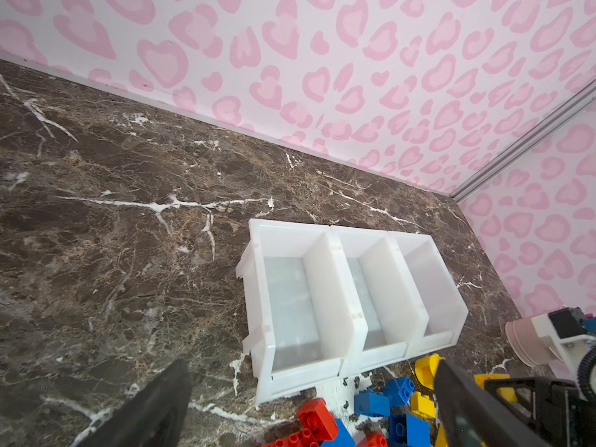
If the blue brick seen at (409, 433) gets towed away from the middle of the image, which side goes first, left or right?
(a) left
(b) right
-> (b) right
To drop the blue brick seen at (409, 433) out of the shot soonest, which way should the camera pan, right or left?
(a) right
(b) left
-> (b) left
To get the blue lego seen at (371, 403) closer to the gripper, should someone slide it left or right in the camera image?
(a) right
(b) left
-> (b) left
